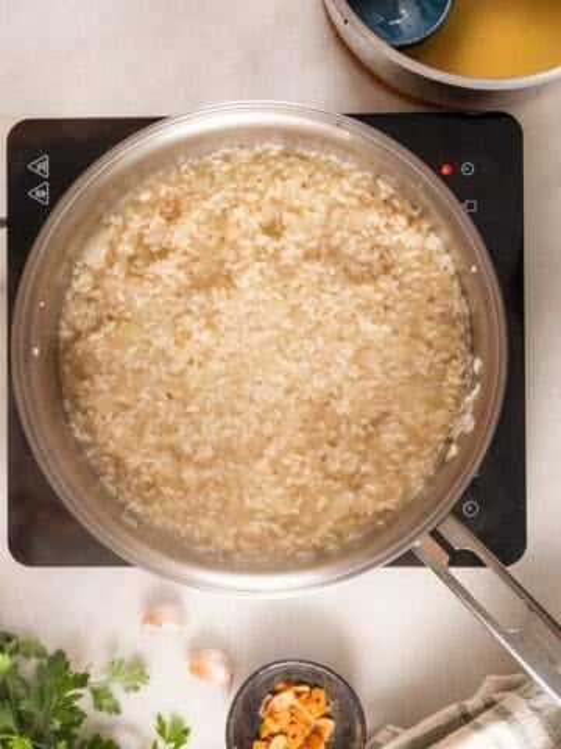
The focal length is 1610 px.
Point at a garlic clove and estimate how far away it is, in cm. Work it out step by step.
Pixel: (211, 667)
Endpoints: (189, 659), (231, 676)
Size in the image = √((231 - 189)² + (676 - 659)²) = 45 px
Physical size ≈ 2.6 cm
Distance = focal length × physical size / size in the image = 1610 × 2.6 / 45 = 93.0 cm
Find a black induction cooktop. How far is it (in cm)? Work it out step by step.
Pixel: (443, 150)
Endpoints: (13, 300), (522, 286)
Size in the image = √((522 - 13)² + (300 - 286)²) = 509 px
Physical size ≈ 29.0 cm
Distance = focal length × physical size / size in the image = 1610 × 29.0 / 509 = 91.7 cm
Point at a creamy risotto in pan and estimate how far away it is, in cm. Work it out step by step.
Pixel: (265, 351)
Endpoints: (59, 339), (471, 361)
Size in the image = √((471 - 59)² + (361 - 339)²) = 413 px
Physical size ≈ 22.6 cm
Distance = focal length × physical size / size in the image = 1610 × 22.6 / 413 = 88.1 cm
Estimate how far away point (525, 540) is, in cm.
92.2
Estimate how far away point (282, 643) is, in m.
0.930
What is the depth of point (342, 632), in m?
0.930
